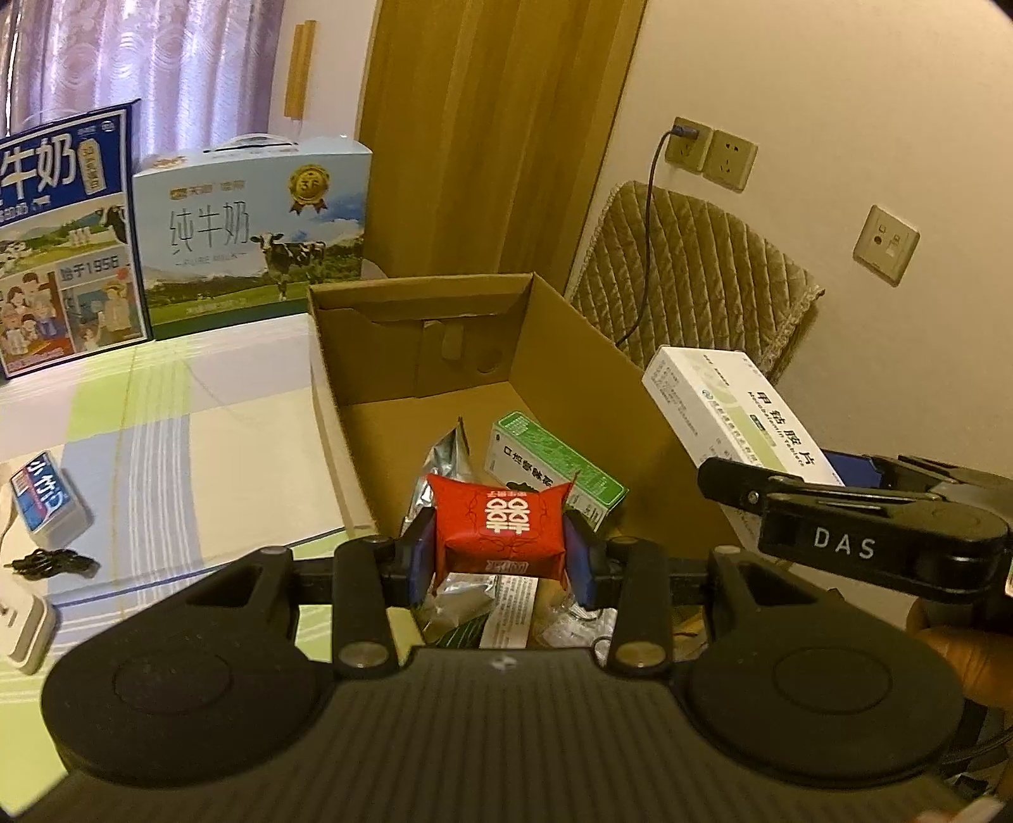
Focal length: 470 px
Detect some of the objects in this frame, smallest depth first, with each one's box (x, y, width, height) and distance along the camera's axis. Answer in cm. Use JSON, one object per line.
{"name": "cardboard box", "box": [643, 347, 200, 202], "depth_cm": 20.8}
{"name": "silver foil packet", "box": [402, 417, 73, 116], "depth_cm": 31.2}
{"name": "cardboard box", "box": [485, 412, 143, 118], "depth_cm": 36.5}
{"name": "cardboard box", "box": [310, 275, 423, 282], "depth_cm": 42.7}
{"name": "cardboard box", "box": [134, 135, 237, 203], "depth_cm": 43.2}
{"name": "beige quilted chair", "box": [570, 181, 254, 199], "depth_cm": 66.9}

